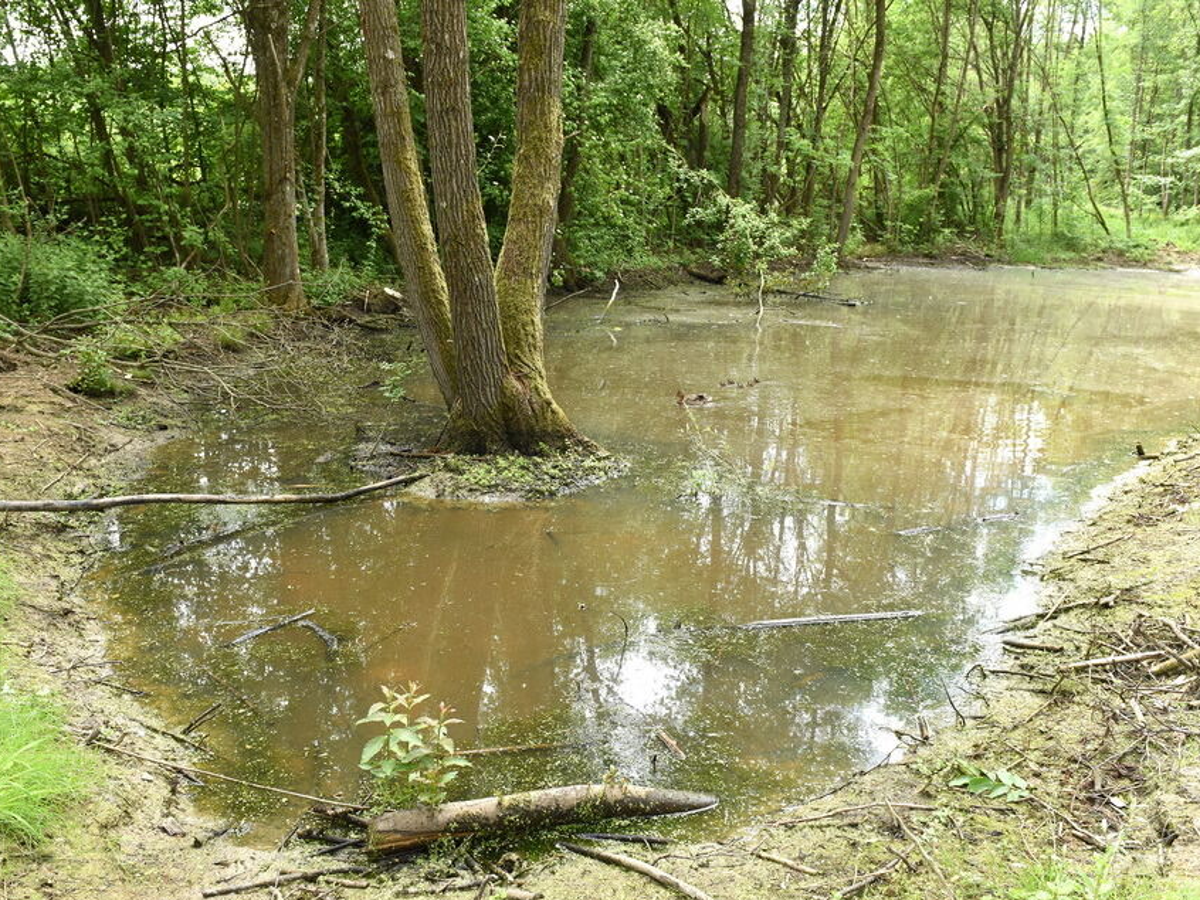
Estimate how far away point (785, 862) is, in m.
2.994
